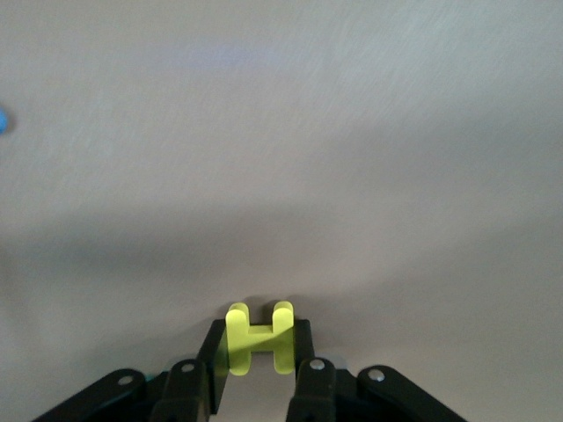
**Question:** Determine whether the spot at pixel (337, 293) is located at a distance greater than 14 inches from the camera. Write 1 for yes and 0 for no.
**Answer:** 0

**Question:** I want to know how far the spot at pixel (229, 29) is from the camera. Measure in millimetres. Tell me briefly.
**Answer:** From the viewpoint of this photo, the spot at pixel (229, 29) is 142 millimetres away.

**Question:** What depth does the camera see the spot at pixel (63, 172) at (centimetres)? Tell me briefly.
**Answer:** The spot at pixel (63, 172) lies at roughly 15.1 centimetres from the camera.

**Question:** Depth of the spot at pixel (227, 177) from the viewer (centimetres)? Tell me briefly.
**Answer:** The spot at pixel (227, 177) has a depth from the camera of 15.3 centimetres.

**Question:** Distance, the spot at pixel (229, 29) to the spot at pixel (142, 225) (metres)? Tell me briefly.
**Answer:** distance from the spot at pixel (229, 29) to the spot at pixel (142, 225) is roughly 0.094 metres

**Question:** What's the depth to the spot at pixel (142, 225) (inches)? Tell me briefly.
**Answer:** In this image, the depth of the spot at pixel (142, 225) is roughly 6.1 inches.

